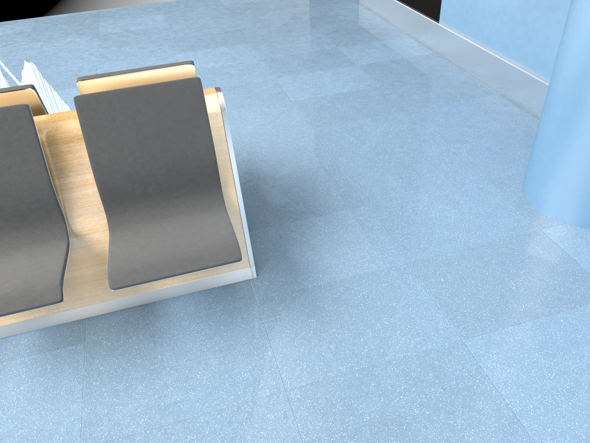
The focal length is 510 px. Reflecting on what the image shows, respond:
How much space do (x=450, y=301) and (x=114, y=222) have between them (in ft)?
4.82

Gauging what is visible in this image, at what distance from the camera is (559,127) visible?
2424 millimetres

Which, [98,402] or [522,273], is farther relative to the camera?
[522,273]

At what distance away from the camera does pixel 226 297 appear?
7.58ft

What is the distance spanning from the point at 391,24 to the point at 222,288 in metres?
4.03

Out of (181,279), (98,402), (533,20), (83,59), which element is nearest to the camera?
(98,402)

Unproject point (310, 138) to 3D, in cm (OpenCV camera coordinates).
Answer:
(11, -56, 346)

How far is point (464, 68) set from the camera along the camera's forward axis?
14.0 ft

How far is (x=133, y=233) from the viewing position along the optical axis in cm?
209

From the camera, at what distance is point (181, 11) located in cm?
612

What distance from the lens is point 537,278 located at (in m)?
2.31

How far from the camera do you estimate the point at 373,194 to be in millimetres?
2900

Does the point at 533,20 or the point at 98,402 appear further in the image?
the point at 533,20

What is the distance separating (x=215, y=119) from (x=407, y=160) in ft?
4.74

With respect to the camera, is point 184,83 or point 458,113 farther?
point 458,113

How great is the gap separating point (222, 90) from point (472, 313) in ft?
9.29

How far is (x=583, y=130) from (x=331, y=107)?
1876mm

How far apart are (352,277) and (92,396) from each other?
3.91 feet

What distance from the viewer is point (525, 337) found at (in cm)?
205

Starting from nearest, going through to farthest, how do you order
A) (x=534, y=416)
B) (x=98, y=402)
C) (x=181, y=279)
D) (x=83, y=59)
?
1. (x=534, y=416)
2. (x=98, y=402)
3. (x=181, y=279)
4. (x=83, y=59)

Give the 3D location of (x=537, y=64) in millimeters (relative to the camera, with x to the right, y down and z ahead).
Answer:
(1649, -1066, 3469)

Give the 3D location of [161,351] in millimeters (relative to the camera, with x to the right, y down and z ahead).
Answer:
(-546, 530, 2084)

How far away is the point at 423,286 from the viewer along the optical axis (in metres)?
2.30
